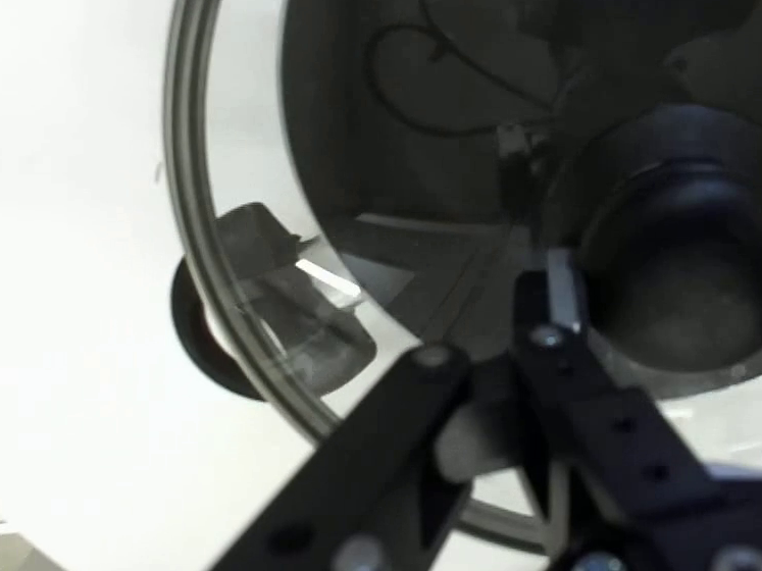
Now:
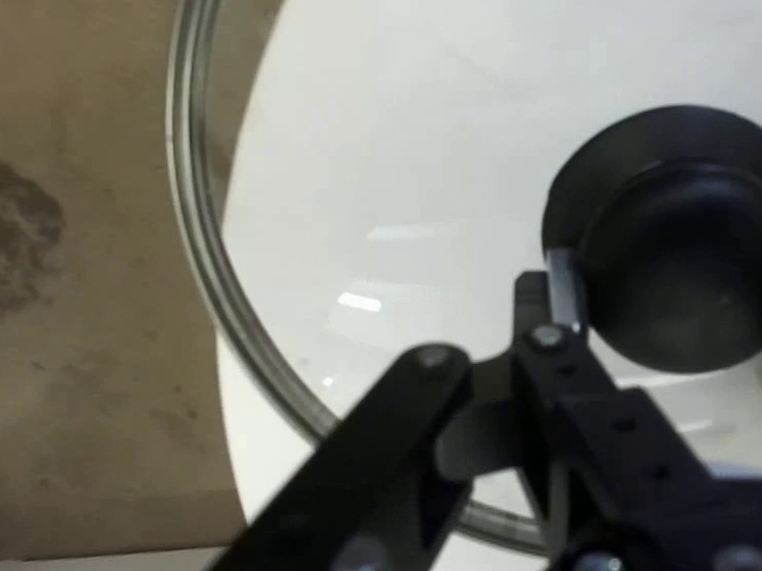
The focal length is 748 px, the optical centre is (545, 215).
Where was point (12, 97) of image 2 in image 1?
out of view
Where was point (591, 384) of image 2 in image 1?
on the gripper
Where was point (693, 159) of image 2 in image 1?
moved
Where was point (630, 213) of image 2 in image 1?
moved
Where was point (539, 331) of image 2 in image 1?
on the gripper
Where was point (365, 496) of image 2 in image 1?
on the gripper
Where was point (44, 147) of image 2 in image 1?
out of view
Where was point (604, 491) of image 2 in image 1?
on the gripper
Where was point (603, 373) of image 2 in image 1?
on the gripper
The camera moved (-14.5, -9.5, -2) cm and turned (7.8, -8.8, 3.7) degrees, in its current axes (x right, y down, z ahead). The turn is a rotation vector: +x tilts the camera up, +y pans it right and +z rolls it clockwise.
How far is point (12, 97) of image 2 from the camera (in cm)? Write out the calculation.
Same point in image 1: out of view, so can't triangulate
Estimated depth ~ 120.5 cm
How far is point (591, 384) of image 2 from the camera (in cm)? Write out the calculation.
Same point in image 1: it moves with the camera, so can't triangulate
Estimated depth ~ 11.2 cm
